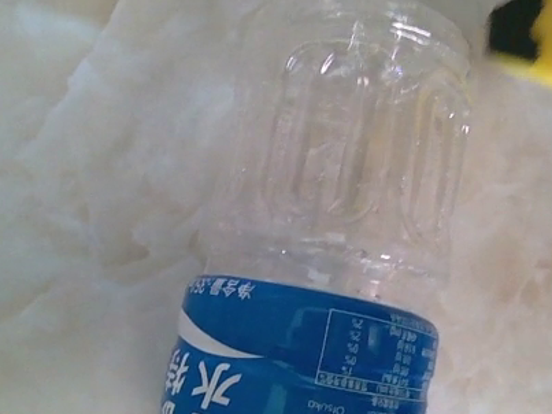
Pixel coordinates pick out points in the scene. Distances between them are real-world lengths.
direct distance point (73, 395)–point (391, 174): 12 cm
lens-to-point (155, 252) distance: 17 cm
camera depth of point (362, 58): 19 cm
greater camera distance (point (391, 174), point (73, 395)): Point (391, 174)
